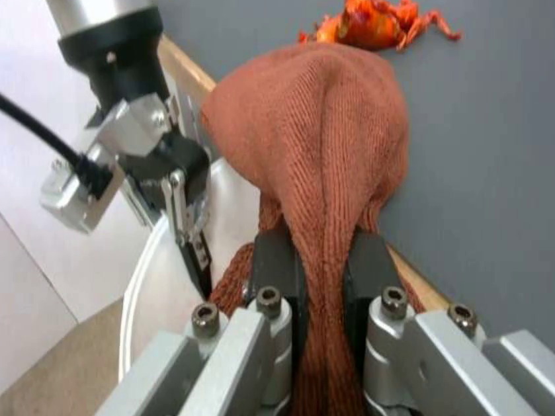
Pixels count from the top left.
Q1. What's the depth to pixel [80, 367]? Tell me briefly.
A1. About 93 cm from the camera.

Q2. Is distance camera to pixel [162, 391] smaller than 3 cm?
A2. No

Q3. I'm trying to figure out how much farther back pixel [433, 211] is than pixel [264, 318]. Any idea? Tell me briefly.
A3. It's 8 cm farther away.

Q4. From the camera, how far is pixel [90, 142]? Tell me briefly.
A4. Pixel [90, 142] sits about 21 cm away.

